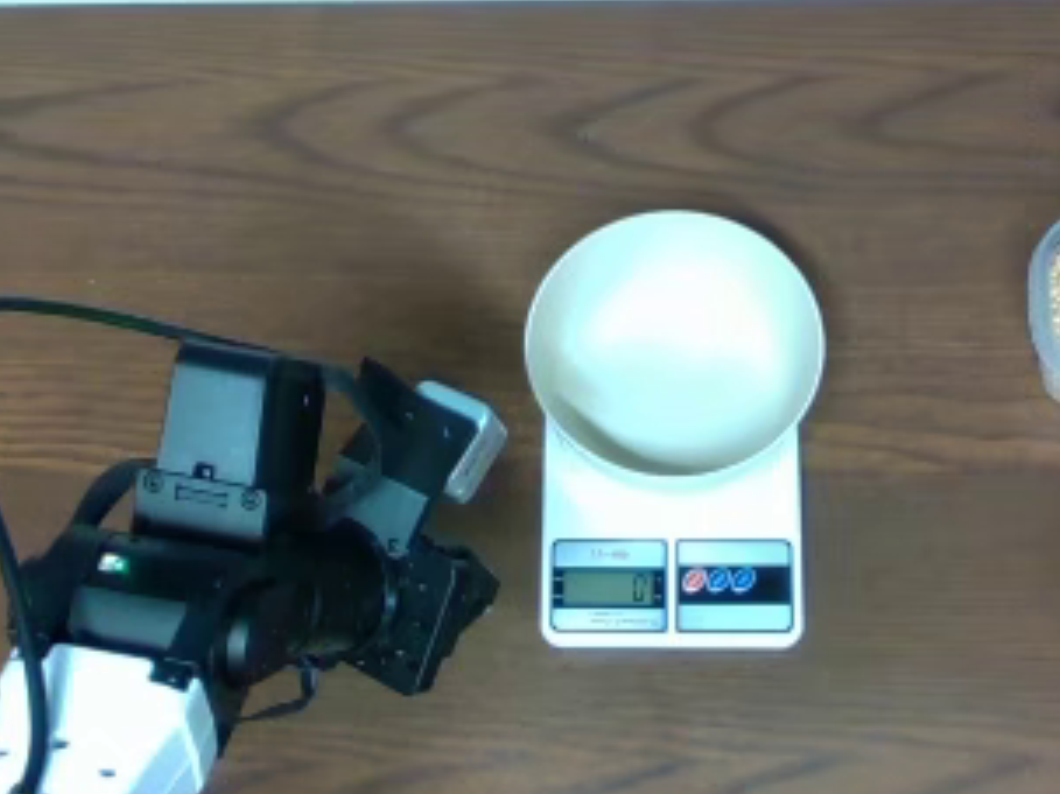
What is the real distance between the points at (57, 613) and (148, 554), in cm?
3.7
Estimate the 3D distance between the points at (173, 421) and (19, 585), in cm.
8.3
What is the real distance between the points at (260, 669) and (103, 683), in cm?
6.9
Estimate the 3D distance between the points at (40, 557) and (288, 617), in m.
0.090
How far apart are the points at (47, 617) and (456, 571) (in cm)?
19.7
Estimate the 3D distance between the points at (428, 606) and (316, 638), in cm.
5.5
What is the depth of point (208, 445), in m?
0.588
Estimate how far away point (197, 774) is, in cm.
53.8
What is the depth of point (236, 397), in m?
0.585
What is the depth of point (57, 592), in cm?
53.4
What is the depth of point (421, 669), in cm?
68.9
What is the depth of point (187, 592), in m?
0.536
